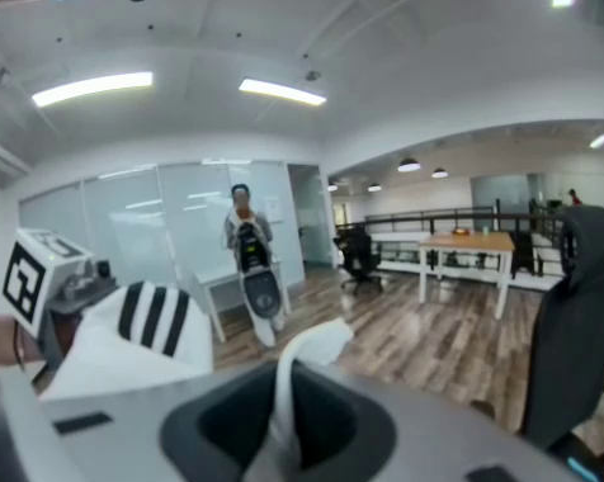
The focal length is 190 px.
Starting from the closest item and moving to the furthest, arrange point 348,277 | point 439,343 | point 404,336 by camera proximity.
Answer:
point 439,343 < point 404,336 < point 348,277

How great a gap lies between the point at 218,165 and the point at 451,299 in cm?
386.4

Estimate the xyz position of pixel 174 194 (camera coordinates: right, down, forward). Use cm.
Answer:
(-186.0, -73.6, 247.2)

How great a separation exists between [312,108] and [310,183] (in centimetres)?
171.4

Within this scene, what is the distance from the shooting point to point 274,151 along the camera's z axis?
3.55 m

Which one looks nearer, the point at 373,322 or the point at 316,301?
the point at 373,322

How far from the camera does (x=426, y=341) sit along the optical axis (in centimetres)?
143.7

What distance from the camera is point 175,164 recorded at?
2489 millimetres

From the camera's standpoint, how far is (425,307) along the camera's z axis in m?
2.01

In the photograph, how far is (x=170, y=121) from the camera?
95.72 inches

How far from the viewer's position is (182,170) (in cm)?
254.8

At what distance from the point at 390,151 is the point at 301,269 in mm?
2751

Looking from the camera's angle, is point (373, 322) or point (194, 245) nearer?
point (373, 322)

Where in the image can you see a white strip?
(283, 425)

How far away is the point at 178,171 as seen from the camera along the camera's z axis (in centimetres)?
251.4

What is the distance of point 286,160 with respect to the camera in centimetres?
368.4

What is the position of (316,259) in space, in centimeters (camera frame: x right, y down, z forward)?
(36.8, 45.3, 475.3)

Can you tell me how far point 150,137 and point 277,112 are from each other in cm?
245.1
